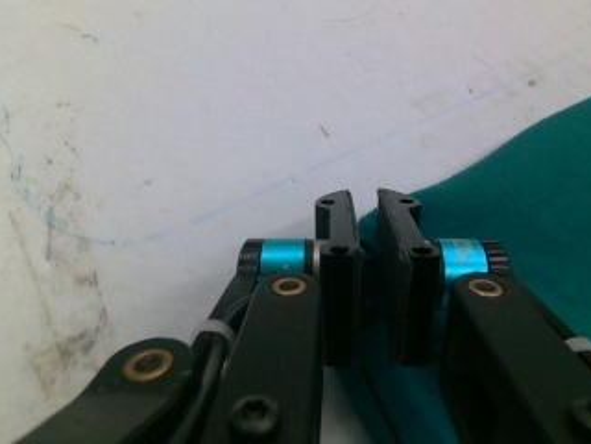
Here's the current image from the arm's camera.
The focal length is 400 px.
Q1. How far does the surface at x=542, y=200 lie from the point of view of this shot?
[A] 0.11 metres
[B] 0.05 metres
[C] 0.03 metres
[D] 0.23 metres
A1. A

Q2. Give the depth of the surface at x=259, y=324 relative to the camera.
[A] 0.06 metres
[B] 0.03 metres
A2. A

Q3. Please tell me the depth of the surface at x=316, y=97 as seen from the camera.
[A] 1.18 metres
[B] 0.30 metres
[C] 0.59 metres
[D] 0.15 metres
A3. D

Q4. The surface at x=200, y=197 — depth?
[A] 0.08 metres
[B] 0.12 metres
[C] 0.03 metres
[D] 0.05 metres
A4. B

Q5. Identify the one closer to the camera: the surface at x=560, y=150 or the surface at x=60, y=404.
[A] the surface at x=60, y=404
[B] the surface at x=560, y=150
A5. A

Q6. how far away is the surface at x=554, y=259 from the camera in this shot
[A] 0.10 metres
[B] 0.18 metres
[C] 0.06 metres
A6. A

